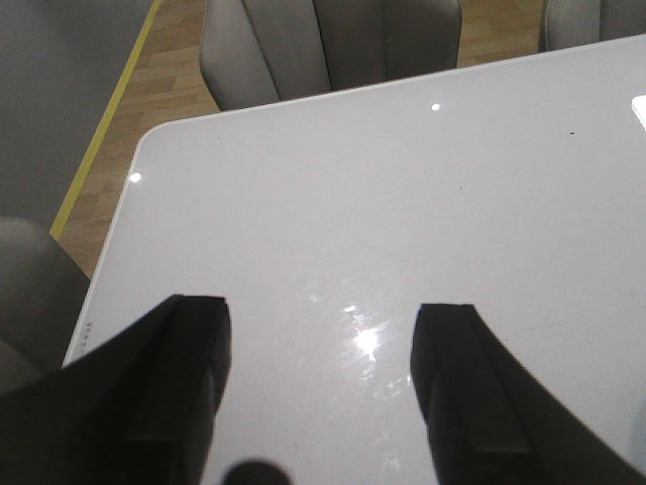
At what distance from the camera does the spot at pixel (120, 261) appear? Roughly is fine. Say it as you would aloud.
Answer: Sixty-four centimetres.
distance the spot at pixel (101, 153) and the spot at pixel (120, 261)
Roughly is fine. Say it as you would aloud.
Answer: One hundred seventy-seven centimetres.
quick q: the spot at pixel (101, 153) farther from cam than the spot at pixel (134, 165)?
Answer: Yes.
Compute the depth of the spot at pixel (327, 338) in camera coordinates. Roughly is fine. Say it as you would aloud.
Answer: Fifty-one centimetres.
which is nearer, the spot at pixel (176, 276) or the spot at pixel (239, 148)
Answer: The spot at pixel (176, 276).
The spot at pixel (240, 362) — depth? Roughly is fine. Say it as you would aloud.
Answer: Fifty-one centimetres.
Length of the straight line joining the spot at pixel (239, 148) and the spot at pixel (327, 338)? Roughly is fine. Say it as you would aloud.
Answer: Thirty-five centimetres.
